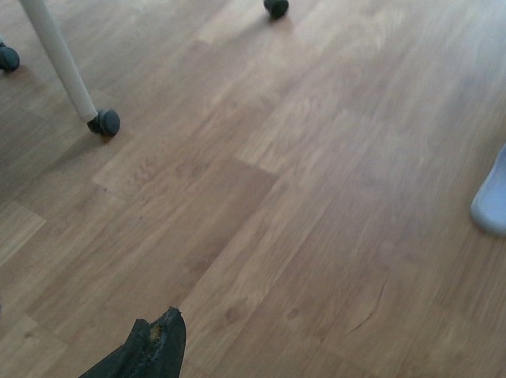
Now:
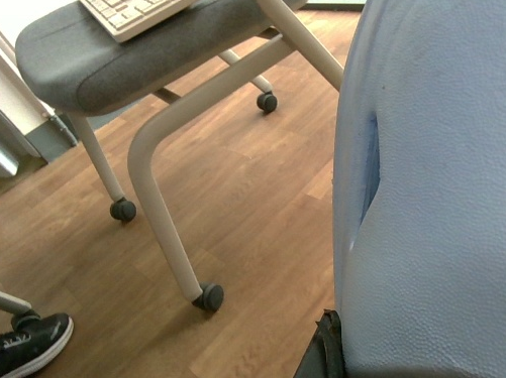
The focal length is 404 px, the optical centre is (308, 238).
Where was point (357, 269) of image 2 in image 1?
moved
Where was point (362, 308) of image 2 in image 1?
moved
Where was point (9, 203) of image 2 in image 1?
out of view
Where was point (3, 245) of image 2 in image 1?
out of view
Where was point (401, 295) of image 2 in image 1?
moved
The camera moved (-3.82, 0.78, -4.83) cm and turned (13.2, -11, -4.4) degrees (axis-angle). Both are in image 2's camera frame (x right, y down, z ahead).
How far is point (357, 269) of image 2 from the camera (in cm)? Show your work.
Match in image 1: it moved, so can't triangulate
Depth by eye ≈ 8.2 cm
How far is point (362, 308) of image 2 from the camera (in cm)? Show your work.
Match in image 1: it moved, so can't triangulate
Depth by eye ≈ 7.5 cm
